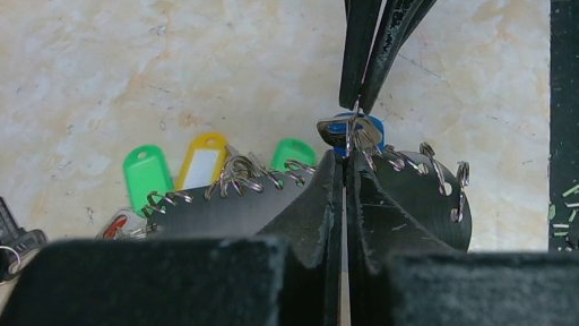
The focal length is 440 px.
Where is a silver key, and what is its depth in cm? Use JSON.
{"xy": [25, 241], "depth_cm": 22.1}
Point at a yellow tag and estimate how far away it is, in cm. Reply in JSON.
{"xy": [206, 156], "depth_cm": 24.8}
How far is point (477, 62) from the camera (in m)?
0.282
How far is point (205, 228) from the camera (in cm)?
17.8
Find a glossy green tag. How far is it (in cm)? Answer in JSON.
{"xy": [146, 169], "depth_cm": 24.2}
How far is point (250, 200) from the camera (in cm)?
17.3
